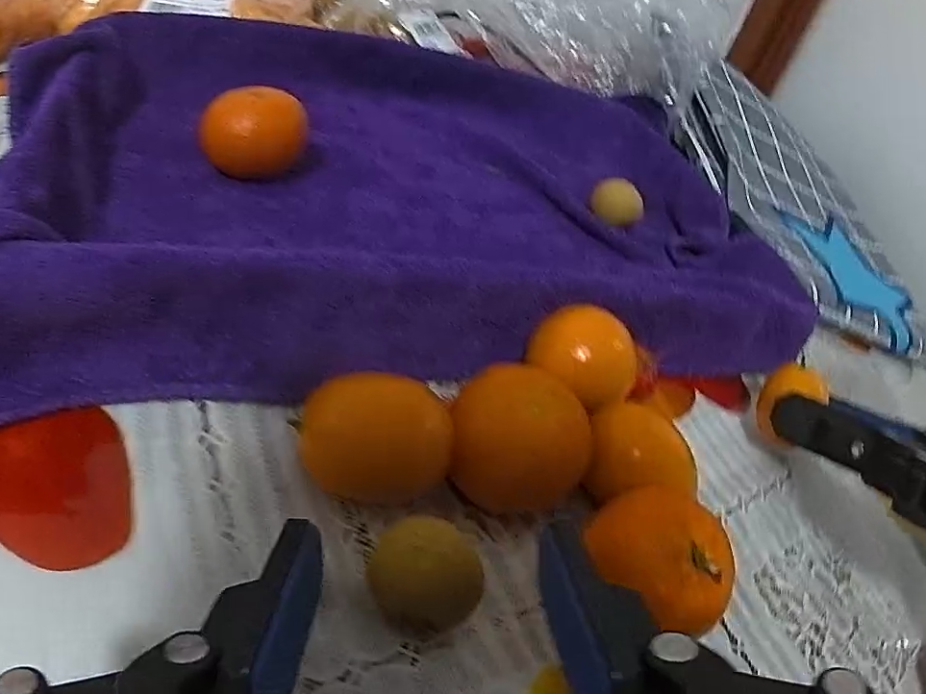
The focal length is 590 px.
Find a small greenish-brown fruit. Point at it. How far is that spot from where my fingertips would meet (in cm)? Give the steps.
Where the fingertips would meet: pixel (430, 537), depth ≈ 13.1 cm
Small greenish-brown fruit: pixel (427, 574), depth ≈ 11.8 cm
Forward = object depth - fingertip depth = 11.8 - 13.1 = -1.3 cm
Right of the fingertips ≈ -0.1 cm
Down from the fingertips ≈ 0.5 cm
Total distance = √(forward² + right² + down²) = √((-1.3)² + (-0.1)² + 0.5²) = 1.4 cm
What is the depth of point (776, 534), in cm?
18.4
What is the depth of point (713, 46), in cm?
35.2
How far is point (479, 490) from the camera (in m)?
0.143
